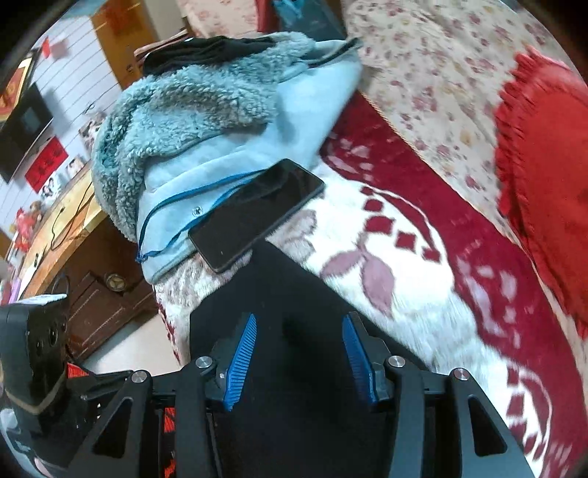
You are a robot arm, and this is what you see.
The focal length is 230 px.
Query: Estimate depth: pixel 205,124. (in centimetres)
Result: 22.6 cm
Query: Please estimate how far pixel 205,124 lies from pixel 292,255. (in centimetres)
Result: 19.6 cm
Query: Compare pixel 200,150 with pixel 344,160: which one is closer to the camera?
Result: pixel 200,150
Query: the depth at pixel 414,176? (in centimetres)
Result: 25.5 cm
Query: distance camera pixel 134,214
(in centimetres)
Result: 27.8 cm
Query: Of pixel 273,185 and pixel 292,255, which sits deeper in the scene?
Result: pixel 273,185
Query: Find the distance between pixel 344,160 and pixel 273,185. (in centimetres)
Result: 11.3 cm
